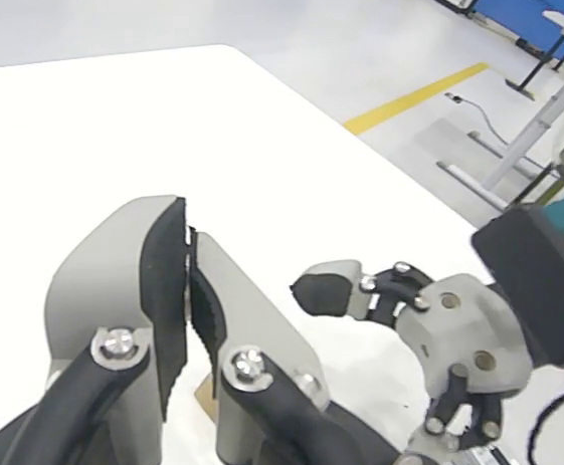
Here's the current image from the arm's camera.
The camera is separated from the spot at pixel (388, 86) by 3.085 m.
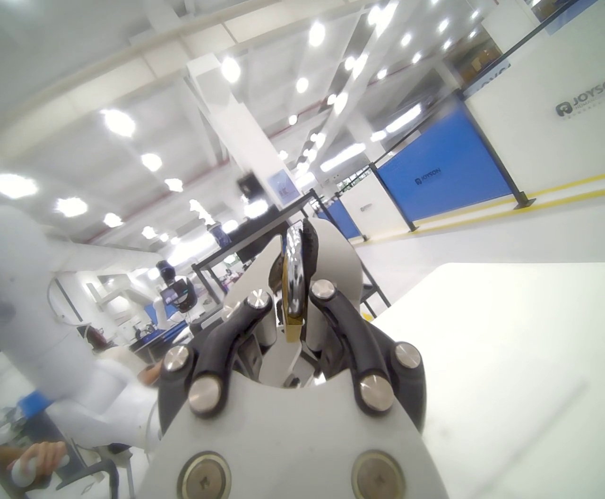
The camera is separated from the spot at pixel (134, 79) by 3.260 m.
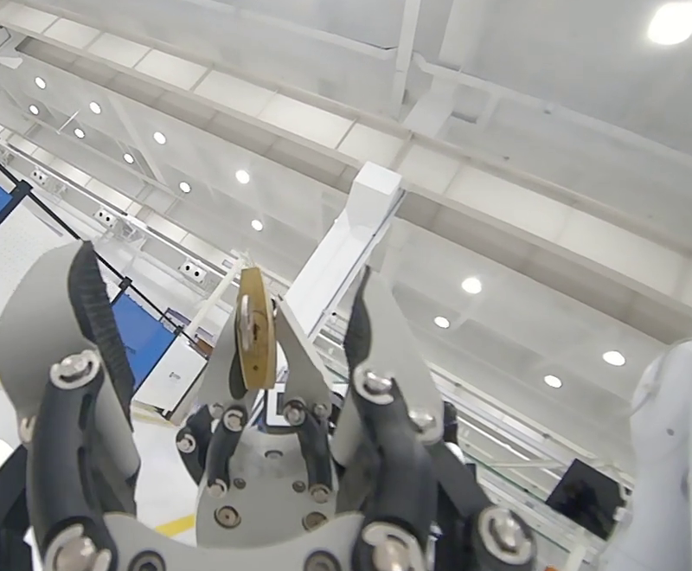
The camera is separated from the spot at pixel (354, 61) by 4.928 m.
